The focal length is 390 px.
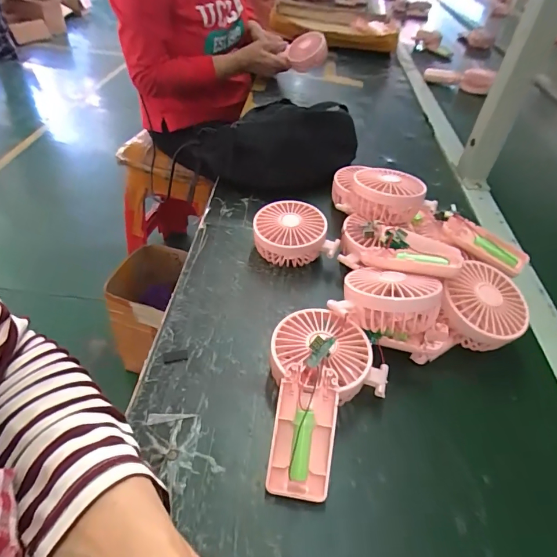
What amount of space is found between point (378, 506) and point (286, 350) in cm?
13.7

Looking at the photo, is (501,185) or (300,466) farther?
(501,185)

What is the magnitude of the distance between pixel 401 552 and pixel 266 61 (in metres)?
0.918

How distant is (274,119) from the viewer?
1.856ft

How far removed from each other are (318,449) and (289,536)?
61mm

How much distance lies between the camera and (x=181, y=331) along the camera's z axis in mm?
395

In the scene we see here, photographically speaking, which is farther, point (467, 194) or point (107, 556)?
point (467, 194)

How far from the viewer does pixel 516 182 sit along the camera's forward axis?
106.7 cm

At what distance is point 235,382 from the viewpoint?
36.3 cm

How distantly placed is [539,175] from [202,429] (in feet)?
3.668

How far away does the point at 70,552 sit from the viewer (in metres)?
0.189

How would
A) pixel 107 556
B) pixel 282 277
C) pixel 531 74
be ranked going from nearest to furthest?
pixel 107 556 → pixel 282 277 → pixel 531 74

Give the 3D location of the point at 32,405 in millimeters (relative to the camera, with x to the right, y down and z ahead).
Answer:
(-153, 79, 242)

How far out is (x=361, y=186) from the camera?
46.7 cm

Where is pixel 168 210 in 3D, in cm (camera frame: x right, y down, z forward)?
(-41.4, -25.6, 146.4)

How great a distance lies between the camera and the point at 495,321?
36.5 cm

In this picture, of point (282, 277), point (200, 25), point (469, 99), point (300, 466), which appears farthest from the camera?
point (469, 99)

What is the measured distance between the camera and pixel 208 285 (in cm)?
44.2

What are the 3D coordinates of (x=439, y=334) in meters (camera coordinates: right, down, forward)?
(0.155, 0.054, 0.374)

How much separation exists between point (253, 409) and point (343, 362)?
0.090 m

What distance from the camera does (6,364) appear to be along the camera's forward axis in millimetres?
254

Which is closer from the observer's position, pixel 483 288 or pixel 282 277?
pixel 483 288

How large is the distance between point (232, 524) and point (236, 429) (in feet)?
0.233
